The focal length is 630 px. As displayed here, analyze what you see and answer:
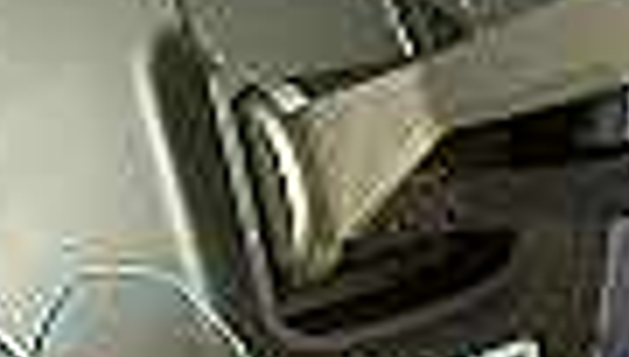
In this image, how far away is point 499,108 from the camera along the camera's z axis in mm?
236

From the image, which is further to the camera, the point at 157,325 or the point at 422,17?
the point at 422,17

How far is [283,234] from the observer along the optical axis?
1.196 ft

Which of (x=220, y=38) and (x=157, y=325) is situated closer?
(x=157, y=325)

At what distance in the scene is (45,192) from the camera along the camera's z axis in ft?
1.195

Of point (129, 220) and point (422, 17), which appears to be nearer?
point (129, 220)

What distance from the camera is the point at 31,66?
378 millimetres

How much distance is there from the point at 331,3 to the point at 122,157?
0.721ft

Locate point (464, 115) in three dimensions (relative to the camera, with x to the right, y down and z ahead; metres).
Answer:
(0.057, -0.024, 0.252)

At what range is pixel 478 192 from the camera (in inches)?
10.34

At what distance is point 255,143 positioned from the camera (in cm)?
37.5

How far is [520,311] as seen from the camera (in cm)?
49.7

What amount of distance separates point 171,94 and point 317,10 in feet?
0.525

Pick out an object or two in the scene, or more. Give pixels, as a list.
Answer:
- blue cable (101,269)

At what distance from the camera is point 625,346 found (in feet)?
3.437

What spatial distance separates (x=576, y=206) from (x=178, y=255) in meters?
0.241

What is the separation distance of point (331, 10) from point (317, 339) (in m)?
0.261

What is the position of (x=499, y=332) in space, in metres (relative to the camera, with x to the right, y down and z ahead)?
(0.140, 0.118, 0.485)
